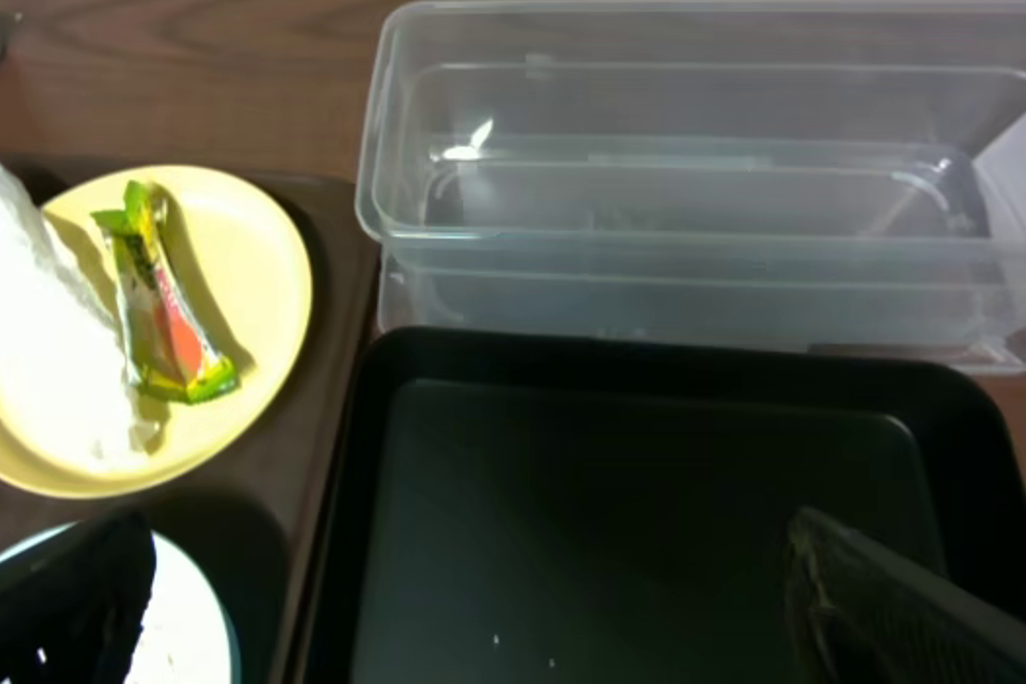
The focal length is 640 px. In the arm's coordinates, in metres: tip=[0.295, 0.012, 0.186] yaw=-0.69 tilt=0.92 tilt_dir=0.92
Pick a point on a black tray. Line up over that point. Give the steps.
Black tray: at (659, 509)
Spot straight below the gripper: (484, 632)
Offset right in the picture ≈ 0.080 m
Offset up in the picture ≈ 0.051 m
Picture right, in the arm's axes = (cos(yaw), sin(yaw)) = (cos(-0.69), sin(-0.69)) = (0.771, -0.637)
Picture up, in the arm's axes = (-sin(yaw), cos(yaw)) = (0.637, 0.771)
Move = offset right × picture right + offset up × picture up = 0.080 × (0.771, -0.637) + 0.051 × (0.637, 0.771) = (0.094, -0.012) m
Target = tip + move = (0.295, 0.012) + (0.094, -0.012) = (0.389, 0.000) m
Length of the move = √(0.094² + (-0.012)²) = 0.095 m
Lined up before the move (within 0.02 m)? 0.095 ≥ 0.02, so no
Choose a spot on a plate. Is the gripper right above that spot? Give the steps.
Plate: at (258, 255)
Spot straight below the gripper: (484, 632)
Offset right in the picture ≈ -0.119 m
Offset up in the picture ≈ 0.185 m
Picture right, in the arm's axes = (cos(yaw), sin(yaw)) = (cos(-0.69), sin(-0.69)) = (0.771, -0.637)
Picture up, in the arm's axes = (-sin(yaw), cos(yaw)) = (0.637, 0.771)
Move = offset right × picture right + offset up × picture up = -0.119 × (0.771, -0.637) + 0.185 × (0.637, 0.771) = (0.026, 0.218) m
Target = tip + move = (0.295, 0.012) + (0.026, 0.218) = (0.321, 0.230) m
Length of the move = √(0.026² + 0.218²) = 0.220 m
Lined up (within 0.02 m)? 0.220 ≥ 0.02, so no
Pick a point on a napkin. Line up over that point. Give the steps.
Napkin: at (4, 276)
Spot straight below the gripper: (484, 632)
Offset right in the picture ≈ -0.240 m
Offset up in the picture ≈ 0.160 m
Picture right, in the arm's axes = (cos(yaw), sin(yaw)) = (cos(-0.69), sin(-0.69)) = (0.771, -0.637)
Picture up, in the arm's axes = (-sin(yaw), cos(yaw)) = (0.637, 0.771)
Move = offset right × picture right + offset up × picture up = -0.240 × (0.771, -0.637) + 0.160 × (0.637, 0.771) = (-0.083, 0.276) m
Target = tip + move = (0.295, 0.012) + (-0.083, 0.276) = (0.212, 0.288) m
Length of the move = √((-0.083)² + 0.276²) = 0.288 m
Lined up before the move (within 0.02 m)? 0.288 ≥ 0.02, so no
